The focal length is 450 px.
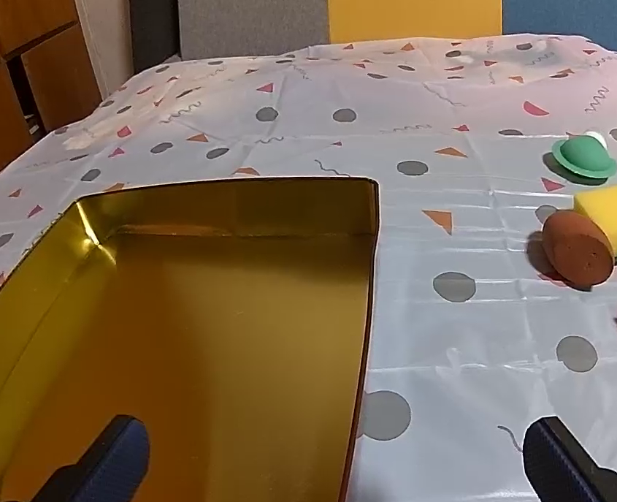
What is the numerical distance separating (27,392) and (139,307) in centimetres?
11.1

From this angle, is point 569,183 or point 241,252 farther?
point 569,183

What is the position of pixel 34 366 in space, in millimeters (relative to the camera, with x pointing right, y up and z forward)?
(-212, -84, 292)

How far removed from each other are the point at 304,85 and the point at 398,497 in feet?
1.885

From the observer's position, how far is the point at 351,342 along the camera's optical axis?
27.5cm

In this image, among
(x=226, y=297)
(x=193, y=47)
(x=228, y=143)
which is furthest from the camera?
(x=193, y=47)

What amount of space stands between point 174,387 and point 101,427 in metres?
0.056

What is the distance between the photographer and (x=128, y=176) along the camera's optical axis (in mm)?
514

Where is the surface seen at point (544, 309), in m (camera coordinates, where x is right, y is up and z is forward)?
(0.163, -0.039, 0.280)

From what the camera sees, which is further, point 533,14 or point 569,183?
point 533,14

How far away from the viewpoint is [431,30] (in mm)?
880

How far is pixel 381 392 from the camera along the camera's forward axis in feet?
0.804

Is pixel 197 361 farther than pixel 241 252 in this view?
No

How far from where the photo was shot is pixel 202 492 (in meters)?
0.208

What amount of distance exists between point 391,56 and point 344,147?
447 millimetres

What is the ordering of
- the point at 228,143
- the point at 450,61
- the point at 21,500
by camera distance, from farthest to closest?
the point at 450,61 > the point at 228,143 > the point at 21,500

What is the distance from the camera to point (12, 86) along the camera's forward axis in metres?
1.013

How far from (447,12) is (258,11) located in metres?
0.424

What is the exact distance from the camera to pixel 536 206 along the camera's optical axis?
1.226 ft

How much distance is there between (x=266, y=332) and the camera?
29.1 centimetres

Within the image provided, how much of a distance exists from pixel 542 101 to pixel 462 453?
1.731ft

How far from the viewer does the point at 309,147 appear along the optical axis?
496mm

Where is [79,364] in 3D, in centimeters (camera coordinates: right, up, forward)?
(-16.7, -7.9, 28.9)
